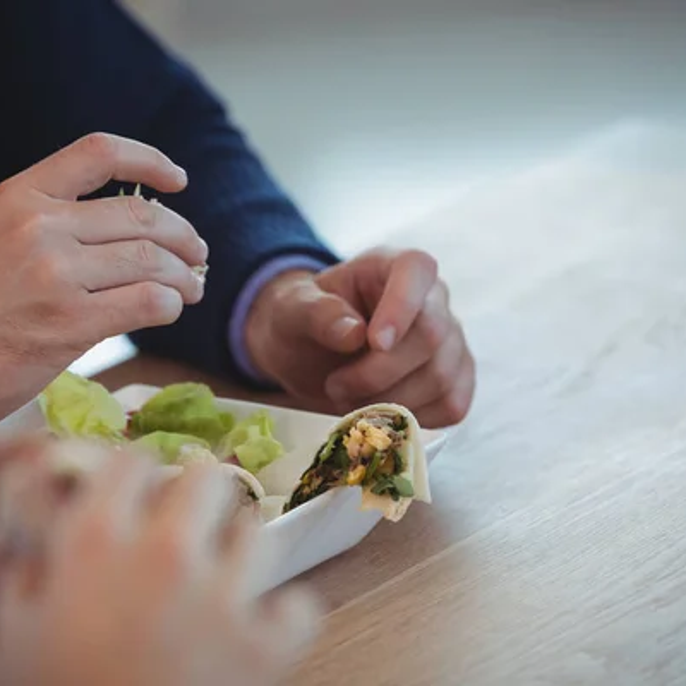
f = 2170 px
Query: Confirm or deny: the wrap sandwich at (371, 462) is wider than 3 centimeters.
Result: Yes.
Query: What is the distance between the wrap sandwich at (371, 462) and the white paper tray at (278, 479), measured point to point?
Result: 8.3 centimeters.
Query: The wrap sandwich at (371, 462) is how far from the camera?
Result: 94.3 centimeters.
